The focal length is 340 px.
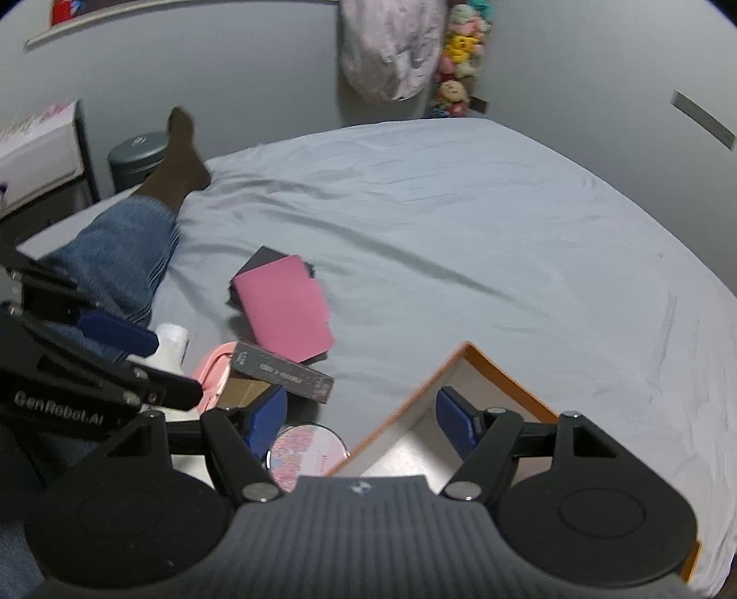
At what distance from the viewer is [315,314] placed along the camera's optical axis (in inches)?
11.48

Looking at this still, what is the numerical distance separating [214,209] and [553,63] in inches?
68.54

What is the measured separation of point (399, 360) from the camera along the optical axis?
32.1 centimetres

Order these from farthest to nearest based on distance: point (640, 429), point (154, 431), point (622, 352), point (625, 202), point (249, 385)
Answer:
point (625, 202) → point (622, 352) → point (640, 429) → point (249, 385) → point (154, 431)

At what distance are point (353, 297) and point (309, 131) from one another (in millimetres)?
1306

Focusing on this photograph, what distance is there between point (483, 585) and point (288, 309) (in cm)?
26.5

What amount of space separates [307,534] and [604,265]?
628 mm

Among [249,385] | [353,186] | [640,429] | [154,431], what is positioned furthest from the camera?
[353,186]

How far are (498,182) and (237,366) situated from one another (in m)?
0.618

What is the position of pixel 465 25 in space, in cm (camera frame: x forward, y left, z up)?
(126.5, -53.2, 149.6)

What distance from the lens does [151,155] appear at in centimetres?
72.1

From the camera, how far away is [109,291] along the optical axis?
9.44 inches

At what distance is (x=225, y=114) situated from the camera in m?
1.080

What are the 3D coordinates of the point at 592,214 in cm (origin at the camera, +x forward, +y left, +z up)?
(62.2, -50.9, 22.1)

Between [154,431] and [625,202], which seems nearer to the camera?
[154,431]

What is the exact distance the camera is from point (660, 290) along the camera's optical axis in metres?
0.481

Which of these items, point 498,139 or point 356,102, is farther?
point 356,102

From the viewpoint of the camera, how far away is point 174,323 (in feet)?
1.022

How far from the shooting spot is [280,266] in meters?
0.289

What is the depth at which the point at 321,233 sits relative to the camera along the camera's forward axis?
423mm

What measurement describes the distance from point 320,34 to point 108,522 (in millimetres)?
1567

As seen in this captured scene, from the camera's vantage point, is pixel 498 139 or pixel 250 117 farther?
pixel 250 117

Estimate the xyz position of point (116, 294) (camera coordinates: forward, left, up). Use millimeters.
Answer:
(247, 217, 17)
